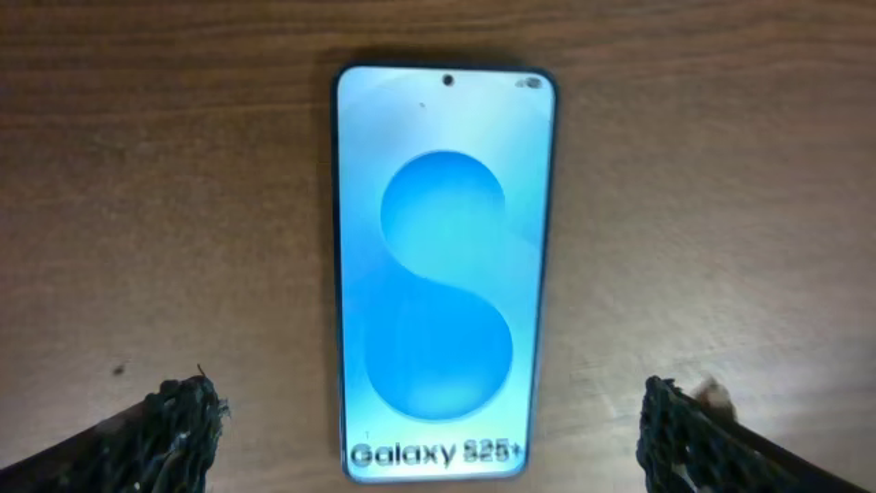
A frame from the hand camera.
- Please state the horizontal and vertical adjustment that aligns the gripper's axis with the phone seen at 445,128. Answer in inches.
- Right 0.1 inches, then up 1.7 inches.
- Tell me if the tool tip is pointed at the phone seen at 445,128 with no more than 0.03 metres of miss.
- No.
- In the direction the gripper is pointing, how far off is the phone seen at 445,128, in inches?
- 3.3 inches.
